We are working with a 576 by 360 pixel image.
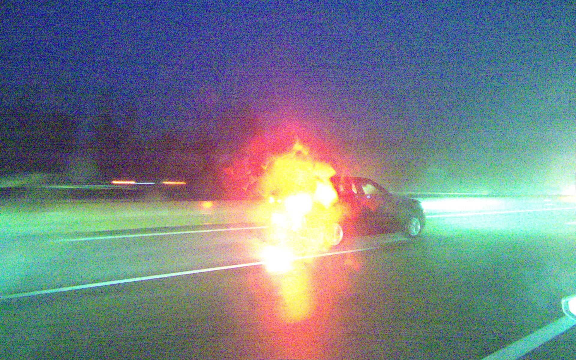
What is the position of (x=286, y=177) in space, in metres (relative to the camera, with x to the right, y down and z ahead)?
(-0.08, -0.09, 6.31)

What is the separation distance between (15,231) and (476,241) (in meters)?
12.0

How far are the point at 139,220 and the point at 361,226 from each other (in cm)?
663

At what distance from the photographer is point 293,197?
20.2ft

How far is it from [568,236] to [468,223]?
2759mm

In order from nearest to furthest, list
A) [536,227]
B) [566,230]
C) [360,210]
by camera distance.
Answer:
[360,210] < [566,230] < [536,227]

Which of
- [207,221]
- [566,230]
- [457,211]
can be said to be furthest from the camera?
[457,211]

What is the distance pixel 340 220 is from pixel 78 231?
23.5ft

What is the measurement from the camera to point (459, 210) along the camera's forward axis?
1558 cm

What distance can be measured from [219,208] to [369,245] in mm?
3695

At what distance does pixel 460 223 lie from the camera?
11051 millimetres

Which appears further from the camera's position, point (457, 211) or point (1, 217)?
point (457, 211)

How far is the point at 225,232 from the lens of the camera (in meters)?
5.44

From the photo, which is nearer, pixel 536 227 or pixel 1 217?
pixel 1 217

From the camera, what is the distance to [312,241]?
23.9 feet

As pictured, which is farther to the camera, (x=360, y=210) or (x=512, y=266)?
(x=360, y=210)

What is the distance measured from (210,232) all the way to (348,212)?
3.19 m

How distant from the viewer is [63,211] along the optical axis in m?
8.22

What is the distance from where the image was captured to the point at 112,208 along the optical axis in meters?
8.84

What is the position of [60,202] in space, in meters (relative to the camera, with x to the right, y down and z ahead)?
(-6.37, 0.56, 8.21)

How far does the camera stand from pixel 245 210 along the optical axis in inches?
220

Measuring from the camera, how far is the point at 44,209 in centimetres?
805

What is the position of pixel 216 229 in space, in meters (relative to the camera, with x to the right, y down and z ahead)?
(-1.33, 0.82, 5.37)
